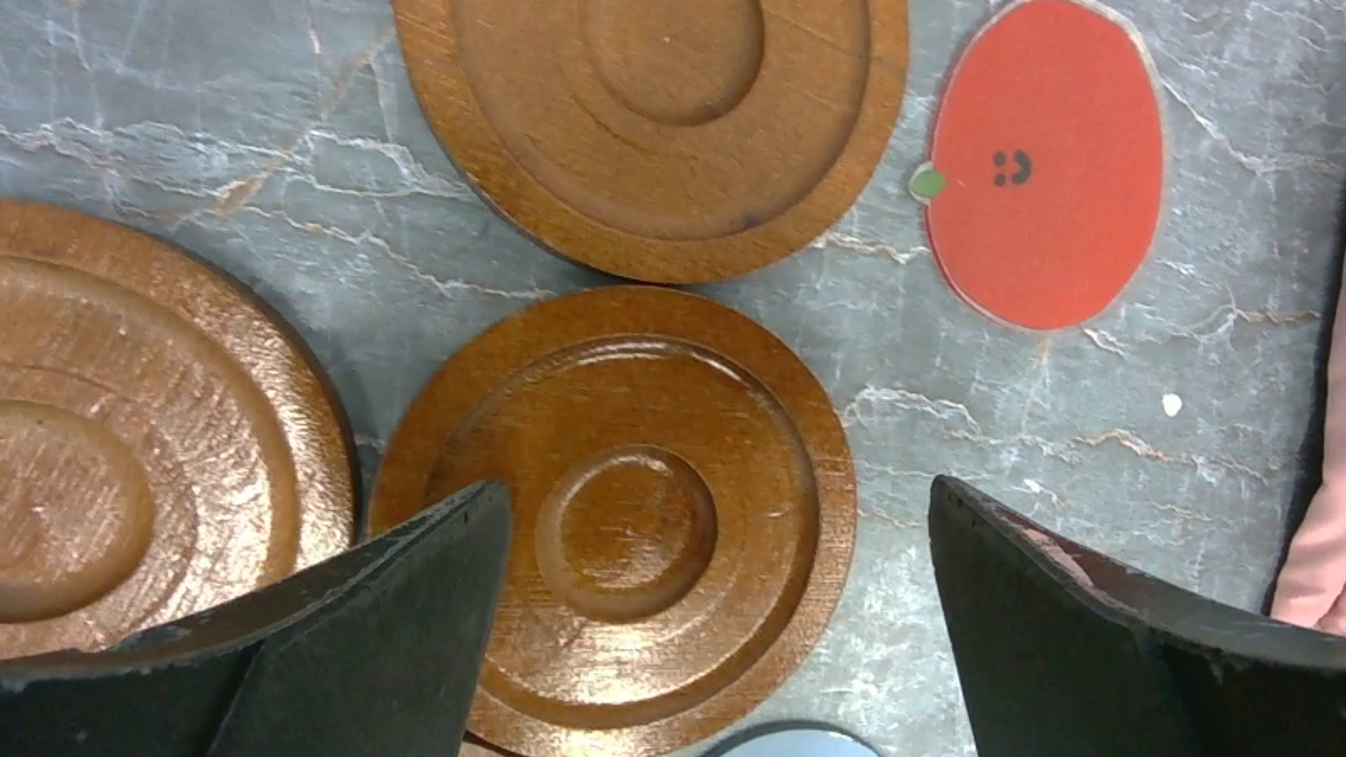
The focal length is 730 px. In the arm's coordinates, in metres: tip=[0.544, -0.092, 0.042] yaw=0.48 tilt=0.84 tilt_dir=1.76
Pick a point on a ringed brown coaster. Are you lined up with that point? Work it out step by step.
Ringed brown coaster: at (626, 402)
Where the gripper would land if lowered vertically: (686, 478)
Offset right in the picture ≈ -0.014 m
Offset up in the picture ≈ 0.019 m
Picture right, in the arm's axes = (cos(yaw), sin(yaw)) = (cos(0.48), sin(0.48)) = (0.887, 0.462)
Picture up, in the arm's axes = (-sin(yaw), cos(yaw)) = (-0.462, 0.887)
Move = offset right * picture right + offset up * picture up = -0.014 * (0.887, 0.462) + 0.019 * (-0.462, 0.887) = (-0.021, 0.010) m
Target = tip + move = (0.544, -0.092) + (-0.021, 0.010) = (0.523, -0.082) m
Length of the move = sqrt((-0.021)^2 + 0.010^2) = 0.023 m
Lined up (within 0.02 m)? 0.023 >= 0.02, so no
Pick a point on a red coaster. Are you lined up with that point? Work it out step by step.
Red coaster: at (1047, 138)
Where the gripper would land if lowered vertically: (686, 478)
Offset right in the picture ≈ 0.100 m
Offset up in the picture ≈ 0.086 m
Picture right, in the arm's axes = (cos(yaw), sin(yaw)) = (cos(0.48), sin(0.48)) = (0.887, 0.462)
Picture up, in the arm's axes = (-sin(yaw), cos(yaw)) = (-0.462, 0.887)
Move = offset right * picture right + offset up * picture up = 0.100 * (0.887, 0.462) + 0.086 * (-0.462, 0.887) = (0.049, 0.122) m
Target = tip + move = (0.544, -0.092) + (0.049, 0.122) = (0.593, 0.030) m
Length of the move = sqrt(0.049^2 + 0.122^2) = 0.131 m
Lined up (within 0.02 m)? 0.131 >= 0.02, so no
